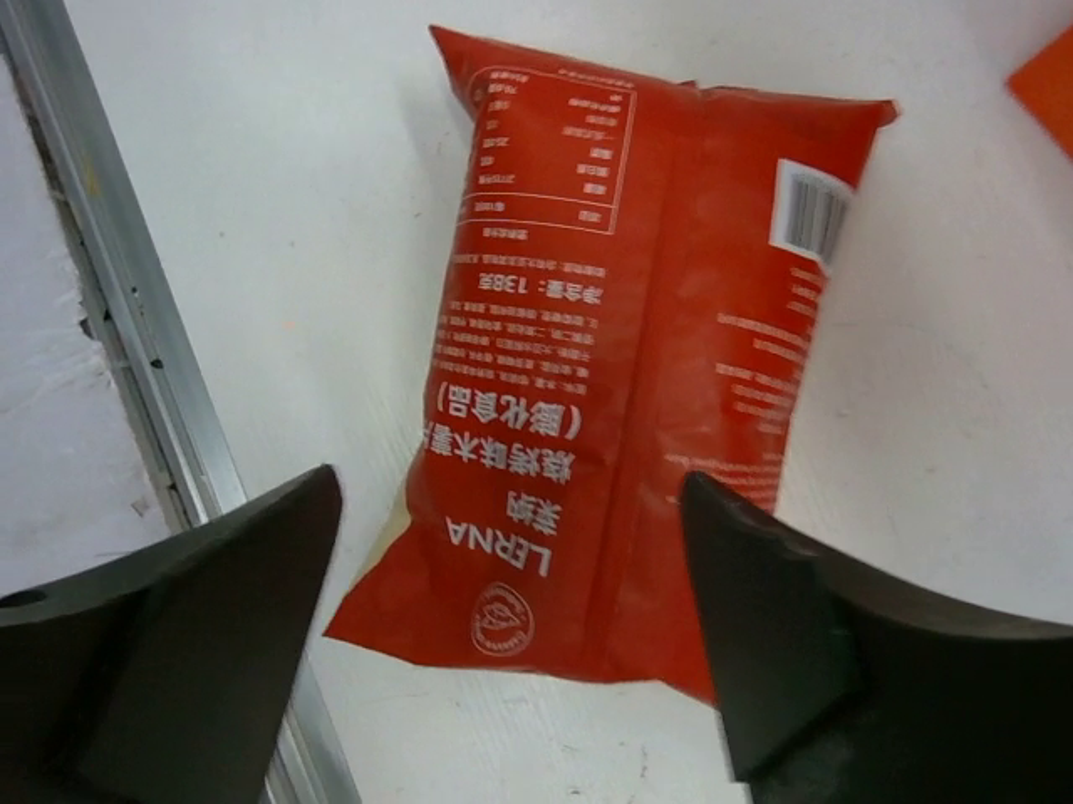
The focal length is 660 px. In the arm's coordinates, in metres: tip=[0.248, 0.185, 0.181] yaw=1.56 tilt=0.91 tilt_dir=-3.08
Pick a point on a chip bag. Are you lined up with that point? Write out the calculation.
Chip bag: at (649, 221)
Where the gripper would land if lowered vertically: (537, 465)
Error right in the image: about 0.037 m
Error up in the image: about 0.081 m
Image right, in the arm's axes = (cos(yaw), sin(yaw)) = (cos(1.56), sin(1.56)) = (0.011, 1.000)
Image up, in the arm's axes = (-sin(yaw), cos(yaw)) = (-1.000, 0.011)
Move = error right * image right + error up * image up = 0.037 * (0.011, 1.000) + 0.081 * (-1.000, 0.011) = (-0.081, 0.038) m
Target = tip + move = (0.248, 0.185) + (-0.081, 0.038) = (0.167, 0.223) m
Distance to move = sqrt((-0.081)^2 + 0.038^2) = 0.089 m
Lined up (within 0.02 m)? 0.089 >= 0.02, so no
